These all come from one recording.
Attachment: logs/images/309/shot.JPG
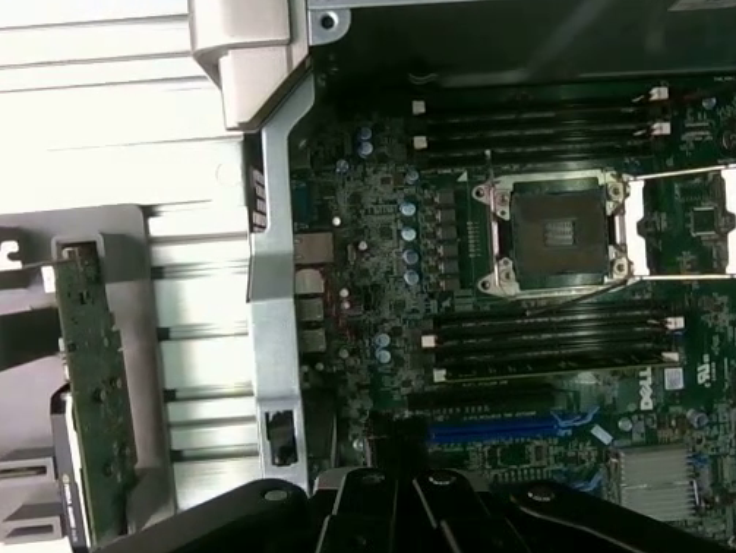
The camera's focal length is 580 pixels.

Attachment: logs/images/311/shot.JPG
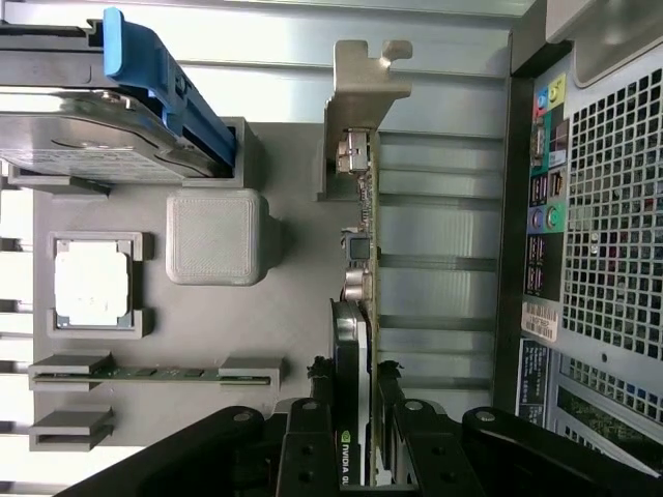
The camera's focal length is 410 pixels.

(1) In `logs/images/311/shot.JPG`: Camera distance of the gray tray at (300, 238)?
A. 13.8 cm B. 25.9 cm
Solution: B
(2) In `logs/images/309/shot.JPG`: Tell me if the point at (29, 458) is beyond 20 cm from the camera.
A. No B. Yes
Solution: B
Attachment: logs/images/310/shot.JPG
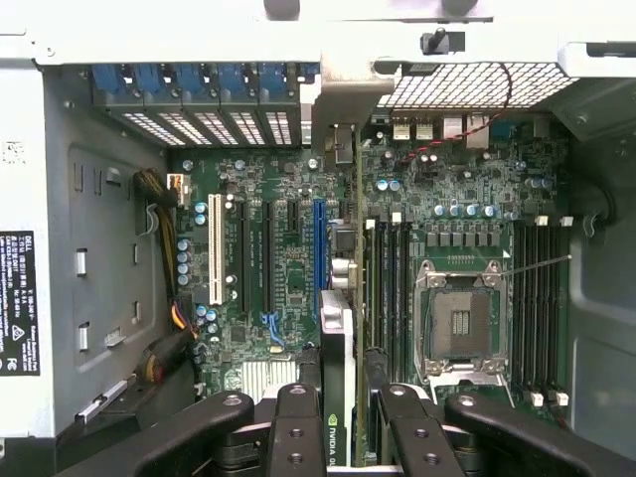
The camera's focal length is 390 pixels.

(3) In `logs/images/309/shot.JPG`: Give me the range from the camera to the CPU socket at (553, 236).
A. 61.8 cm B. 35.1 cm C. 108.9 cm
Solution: B
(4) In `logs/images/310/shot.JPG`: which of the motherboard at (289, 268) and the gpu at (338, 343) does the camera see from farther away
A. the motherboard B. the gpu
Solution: A
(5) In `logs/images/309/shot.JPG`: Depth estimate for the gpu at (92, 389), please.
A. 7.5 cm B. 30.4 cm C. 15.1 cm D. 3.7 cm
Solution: B
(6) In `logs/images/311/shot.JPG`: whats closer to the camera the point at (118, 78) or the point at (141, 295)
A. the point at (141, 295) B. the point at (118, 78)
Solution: B
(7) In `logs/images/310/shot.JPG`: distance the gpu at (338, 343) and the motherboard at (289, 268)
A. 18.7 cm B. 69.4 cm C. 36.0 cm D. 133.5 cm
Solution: A
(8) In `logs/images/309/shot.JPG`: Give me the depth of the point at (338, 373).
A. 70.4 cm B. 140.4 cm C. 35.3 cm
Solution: C
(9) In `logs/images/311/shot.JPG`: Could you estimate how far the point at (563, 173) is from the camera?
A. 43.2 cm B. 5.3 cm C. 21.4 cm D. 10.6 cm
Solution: C
